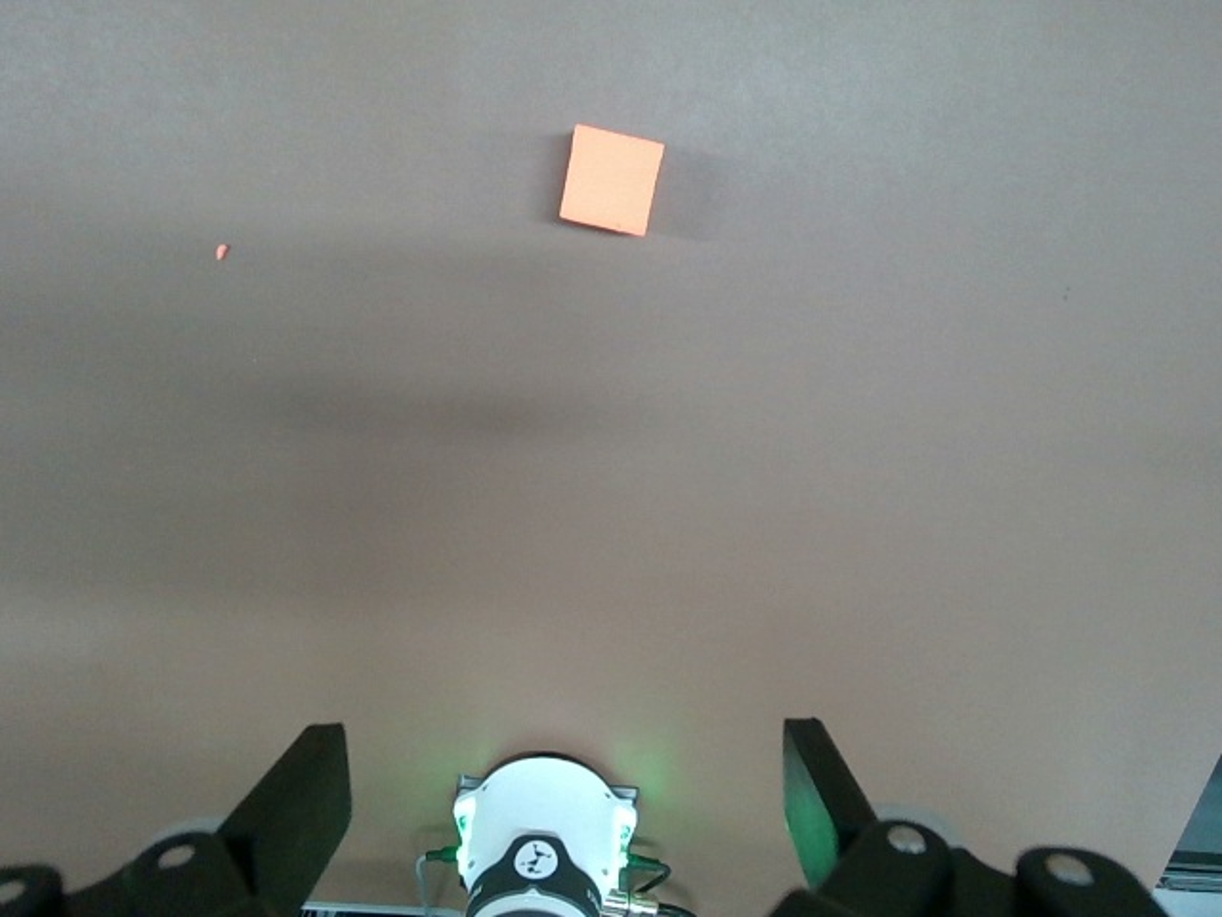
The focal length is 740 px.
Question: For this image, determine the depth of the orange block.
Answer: Around 509 mm.

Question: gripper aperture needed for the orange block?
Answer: Around 61 mm.

